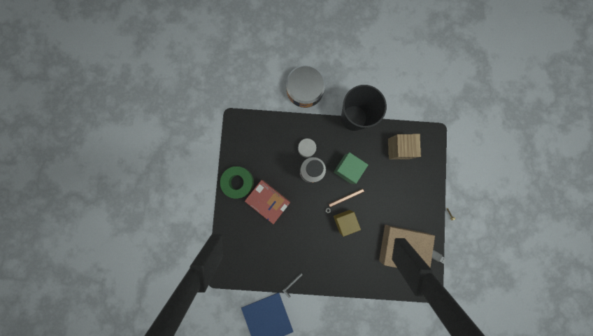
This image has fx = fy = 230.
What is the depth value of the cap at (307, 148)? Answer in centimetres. 49.1 cm
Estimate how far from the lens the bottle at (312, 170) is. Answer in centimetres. 39.5 cm
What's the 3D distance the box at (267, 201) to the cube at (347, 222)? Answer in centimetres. 16.8 cm
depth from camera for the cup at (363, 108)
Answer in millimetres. 509 mm
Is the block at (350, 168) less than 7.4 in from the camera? no
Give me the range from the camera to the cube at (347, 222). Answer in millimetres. 462 mm
